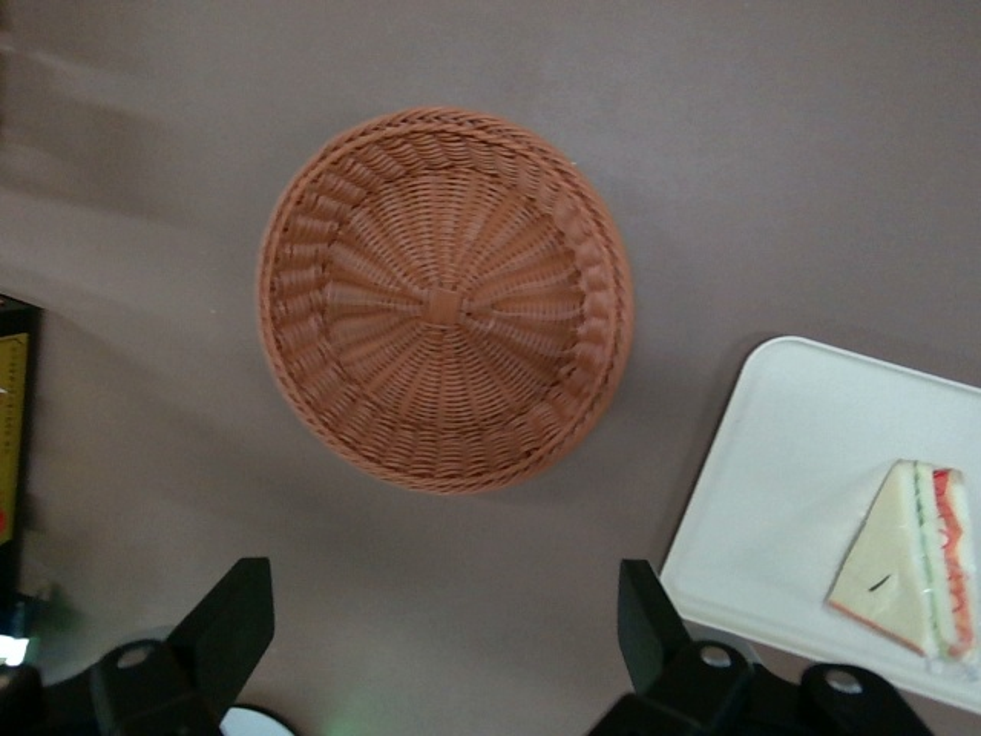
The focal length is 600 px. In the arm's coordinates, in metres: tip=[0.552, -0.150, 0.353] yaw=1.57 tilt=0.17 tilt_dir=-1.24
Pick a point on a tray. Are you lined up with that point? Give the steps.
Tray: pixel (799, 460)
Where the gripper would land: (541, 351)
Error right in the image ≈ 0.212 m
Error up in the image ≈ -0.091 m
Image right, in the arm's axes = (cos(yaw), sin(yaw)) = (cos(1.57), sin(1.57)) = (0.001, 1.000)
Image up, in the arm's axes = (-sin(yaw), cos(yaw)) = (-1.000, 0.001)
Move = error right × image right + error up × image up = 0.212 × (0.001, 1.000) + (-0.091) × (-1.000, 0.001) = (0.091, 0.212) m
Target = tip + move = (0.552, -0.150) + (0.091, 0.212) = (0.643, 0.062) m
Length of the move = √(0.091² + 0.212²) = 0.231 m
Lined up (within 0.02 m)? 0.231 ≥ 0.02, so no
